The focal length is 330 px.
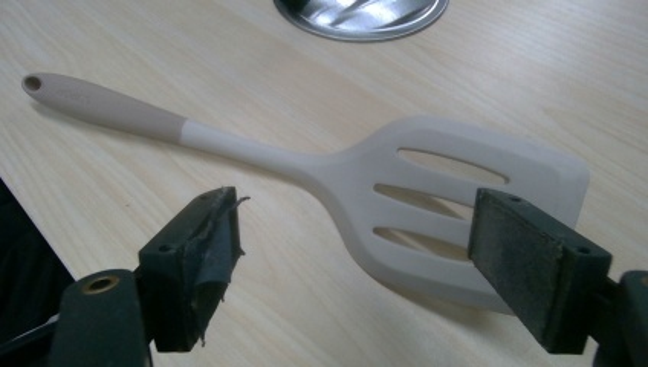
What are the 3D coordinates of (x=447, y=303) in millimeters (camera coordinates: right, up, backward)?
(58, -55, -154)

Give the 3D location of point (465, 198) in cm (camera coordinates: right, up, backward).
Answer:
(6.5, -0.6, -15.1)

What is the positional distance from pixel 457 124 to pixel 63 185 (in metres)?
0.213

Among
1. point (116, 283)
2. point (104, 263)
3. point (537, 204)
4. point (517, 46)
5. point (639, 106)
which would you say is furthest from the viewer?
point (517, 46)

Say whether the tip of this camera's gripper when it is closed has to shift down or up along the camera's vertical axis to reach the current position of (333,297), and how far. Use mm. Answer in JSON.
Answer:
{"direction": "down", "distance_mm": 45}

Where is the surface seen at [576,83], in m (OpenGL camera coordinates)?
(0.173, 0.069, -0.224)

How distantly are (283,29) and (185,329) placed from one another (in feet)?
0.782

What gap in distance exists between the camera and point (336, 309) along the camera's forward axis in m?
0.153

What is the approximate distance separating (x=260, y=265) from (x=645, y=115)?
254mm

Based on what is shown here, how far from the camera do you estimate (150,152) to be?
198 millimetres

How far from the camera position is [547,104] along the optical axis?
214 millimetres

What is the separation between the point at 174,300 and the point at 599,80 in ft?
0.942

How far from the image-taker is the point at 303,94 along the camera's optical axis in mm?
220

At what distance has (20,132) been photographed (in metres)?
0.207

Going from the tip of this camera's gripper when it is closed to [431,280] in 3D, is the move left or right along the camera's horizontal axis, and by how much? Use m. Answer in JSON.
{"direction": "right", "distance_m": 0.038}

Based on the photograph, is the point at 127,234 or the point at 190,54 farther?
the point at 190,54

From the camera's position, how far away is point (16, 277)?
0.227 m

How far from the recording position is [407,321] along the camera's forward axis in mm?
150

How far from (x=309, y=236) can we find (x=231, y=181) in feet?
0.182

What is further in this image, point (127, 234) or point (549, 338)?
point (127, 234)

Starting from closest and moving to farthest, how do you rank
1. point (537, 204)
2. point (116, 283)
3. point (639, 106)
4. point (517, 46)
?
point (116, 283) → point (537, 204) → point (639, 106) → point (517, 46)

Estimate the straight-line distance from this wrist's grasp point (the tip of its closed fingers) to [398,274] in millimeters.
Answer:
57

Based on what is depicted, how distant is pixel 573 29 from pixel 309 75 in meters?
0.207

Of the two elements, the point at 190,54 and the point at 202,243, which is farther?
the point at 190,54

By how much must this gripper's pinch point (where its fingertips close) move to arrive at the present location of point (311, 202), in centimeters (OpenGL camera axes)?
(-1.5, -0.2, -6.8)

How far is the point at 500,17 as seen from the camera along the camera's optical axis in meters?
0.260

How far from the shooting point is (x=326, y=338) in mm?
147
